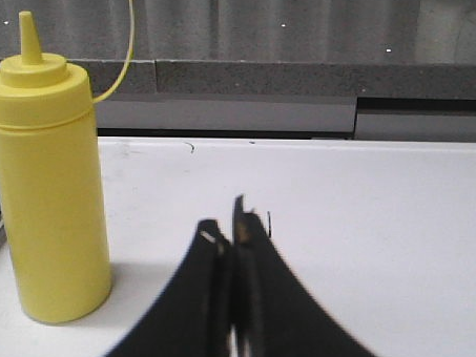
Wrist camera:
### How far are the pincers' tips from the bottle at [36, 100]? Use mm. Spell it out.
two hundred five millimetres

